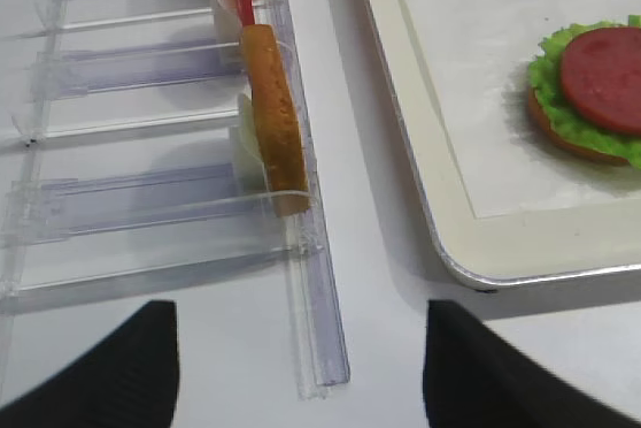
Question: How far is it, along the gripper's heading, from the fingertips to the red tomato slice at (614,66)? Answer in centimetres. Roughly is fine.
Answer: About 24 cm

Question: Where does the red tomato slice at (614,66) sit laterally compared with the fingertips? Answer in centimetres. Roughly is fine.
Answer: Right 19 cm

